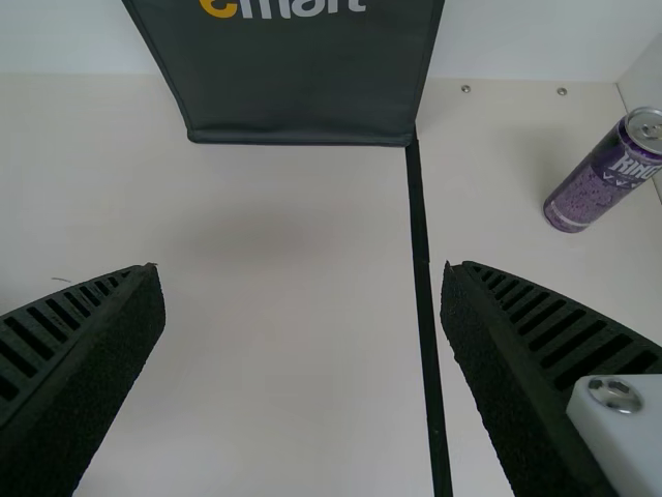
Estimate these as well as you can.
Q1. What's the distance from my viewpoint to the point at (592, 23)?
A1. about 52.1 cm

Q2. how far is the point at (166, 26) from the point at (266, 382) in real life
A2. about 36.3 cm

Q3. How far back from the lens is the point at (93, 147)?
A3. about 53.4 cm

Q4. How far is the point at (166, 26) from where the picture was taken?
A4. about 38.7 cm

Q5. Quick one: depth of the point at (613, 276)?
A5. about 47.0 cm

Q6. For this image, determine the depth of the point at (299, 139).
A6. about 53.5 cm

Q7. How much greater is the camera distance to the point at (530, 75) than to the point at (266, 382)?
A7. about 18.1 cm

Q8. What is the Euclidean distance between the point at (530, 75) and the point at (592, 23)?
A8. about 9.3 cm

